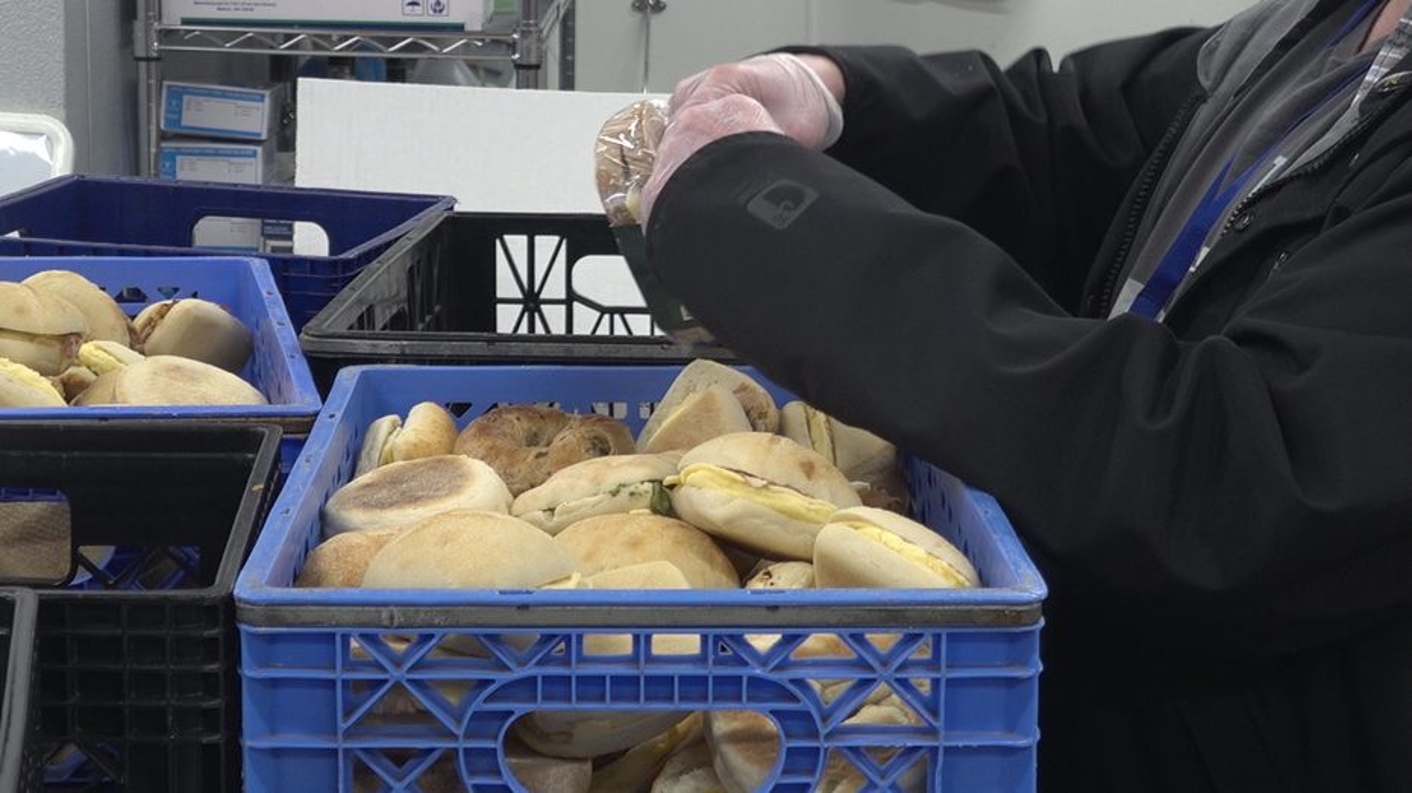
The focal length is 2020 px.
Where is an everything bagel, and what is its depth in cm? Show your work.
Pixel: (540, 441)
Endpoints: (455, 446), (633, 437)
Size in the image = sqrt((633 - 455)^2 + (446 - 437)^2) = 178 px
Physical size: about 9.5 cm
Depth = focal length * physical size / size in the image = 2020 * 9.5 / 178 = 107.8 cm
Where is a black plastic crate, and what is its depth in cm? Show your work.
Pixel: (490, 300)
Endpoints: (305, 325), (727, 352)
Size in the image = sqrt((727 - 305)^2 + (352 - 325)^2) = 423 px
Physical size: about 30.9 cm
Depth = focal length * physical size / size in the image = 2020 * 30.9 / 423 = 147.6 cm
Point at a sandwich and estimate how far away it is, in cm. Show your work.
Pixel: (467, 555)
Endpoints: (369, 561), (566, 552)
Size in the image = sqrt((566 - 369)^2 + (561 - 552)^2) = 197 px
Physical size: about 8.5 cm
Depth = focal length * physical size / size in the image = 2020 * 8.5 / 197 = 87.2 cm
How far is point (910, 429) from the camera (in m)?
0.910
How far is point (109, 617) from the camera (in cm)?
83.9
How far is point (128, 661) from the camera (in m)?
0.841
